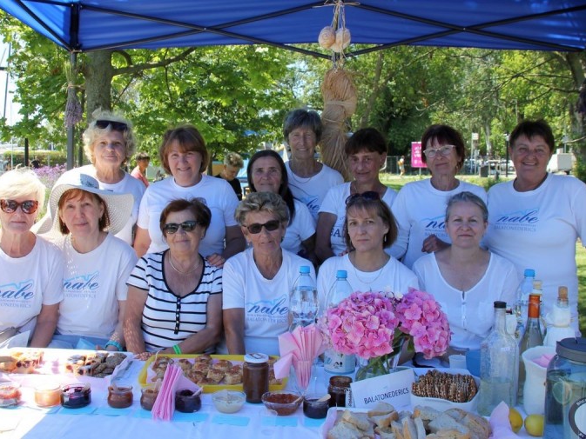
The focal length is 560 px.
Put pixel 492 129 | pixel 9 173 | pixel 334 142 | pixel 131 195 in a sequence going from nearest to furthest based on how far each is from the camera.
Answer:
pixel 9 173 → pixel 131 195 → pixel 334 142 → pixel 492 129

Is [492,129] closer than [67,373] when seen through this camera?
No

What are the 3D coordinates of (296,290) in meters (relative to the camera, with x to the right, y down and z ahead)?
(0.01, 0.30, 2.39)

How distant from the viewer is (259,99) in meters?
9.73

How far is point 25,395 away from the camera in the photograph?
2.09 metres

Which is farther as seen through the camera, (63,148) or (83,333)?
(63,148)

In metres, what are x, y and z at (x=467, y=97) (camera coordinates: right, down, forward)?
(3.68, -2.58, 11.92)

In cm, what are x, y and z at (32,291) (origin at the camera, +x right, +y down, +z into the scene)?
(-131, 36, 285)

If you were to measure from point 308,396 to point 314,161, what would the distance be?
7.18ft

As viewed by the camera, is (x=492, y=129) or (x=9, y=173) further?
(x=492, y=129)

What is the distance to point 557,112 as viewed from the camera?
18.8 meters

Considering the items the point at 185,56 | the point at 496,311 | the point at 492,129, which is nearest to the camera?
the point at 496,311

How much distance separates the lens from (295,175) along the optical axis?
12.6ft

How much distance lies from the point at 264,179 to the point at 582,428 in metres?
2.30

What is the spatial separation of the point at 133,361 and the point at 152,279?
54 centimetres

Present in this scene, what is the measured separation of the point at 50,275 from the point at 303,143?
1.76 m

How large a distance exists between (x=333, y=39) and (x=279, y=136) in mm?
8979

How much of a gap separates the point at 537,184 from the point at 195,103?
7777mm

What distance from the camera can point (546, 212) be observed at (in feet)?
10.0

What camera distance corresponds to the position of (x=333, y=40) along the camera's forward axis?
140 inches

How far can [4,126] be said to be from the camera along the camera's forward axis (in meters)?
8.55

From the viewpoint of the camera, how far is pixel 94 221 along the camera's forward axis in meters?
3.10

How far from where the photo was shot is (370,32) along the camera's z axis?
180 inches
